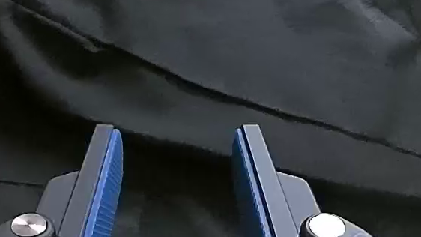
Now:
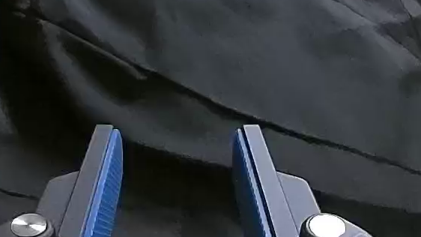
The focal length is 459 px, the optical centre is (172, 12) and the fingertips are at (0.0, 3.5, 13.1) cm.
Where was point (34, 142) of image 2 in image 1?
out of view
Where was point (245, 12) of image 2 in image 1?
out of view
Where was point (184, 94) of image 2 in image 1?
[145, 69]
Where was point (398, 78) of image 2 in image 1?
[387, 52]
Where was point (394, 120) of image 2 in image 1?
[383, 96]
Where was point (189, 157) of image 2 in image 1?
[155, 138]
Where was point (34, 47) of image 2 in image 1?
out of view
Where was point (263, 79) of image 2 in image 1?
[236, 53]
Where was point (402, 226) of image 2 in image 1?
[392, 211]
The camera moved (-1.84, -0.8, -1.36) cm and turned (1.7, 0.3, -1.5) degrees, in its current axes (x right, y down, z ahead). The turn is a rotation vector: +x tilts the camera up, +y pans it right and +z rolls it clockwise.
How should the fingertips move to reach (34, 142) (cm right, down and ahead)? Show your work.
In image 1: out of view, so can't triangulate
Estimated depth ~ 17.0 cm
Right of the camera ~ -5.4 cm
Down from the camera ~ 5.1 cm
From the fingertips = (right, down, depth) - fingertips = (-5.4, 5.1, 17.0) - (0.0, 3.5, 13.1) = (-5.4, 1.6, 3.9) cm
Would closing now pinch that exact spot? no
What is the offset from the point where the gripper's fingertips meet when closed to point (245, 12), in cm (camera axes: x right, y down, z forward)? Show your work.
In image 1: out of view, so can't triangulate
Estimated depth ~ 25.0 cm
Right of the camera = (x - centre x) * depth / focal length = (245 - 172) * 25.0 / 459 = 4.0 cm
Down from the camera = (y - centre y) * depth / focal length = (12 - 12) * 25.0 / 459 = 0.0 cm
From the fingertips = (right, down, depth) - fingertips = (4.0, 0.0, 25.0) - (0.0, 3.5, 13.1) = (4.0, -3.5, 11.9) cm
Would closing now pinch that exact spot? no
